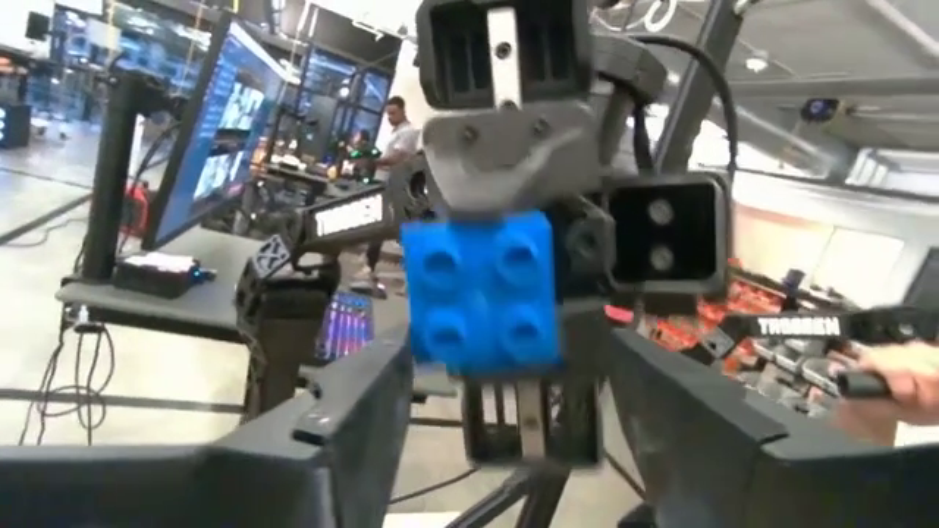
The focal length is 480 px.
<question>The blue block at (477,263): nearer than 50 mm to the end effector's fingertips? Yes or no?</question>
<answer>yes</answer>
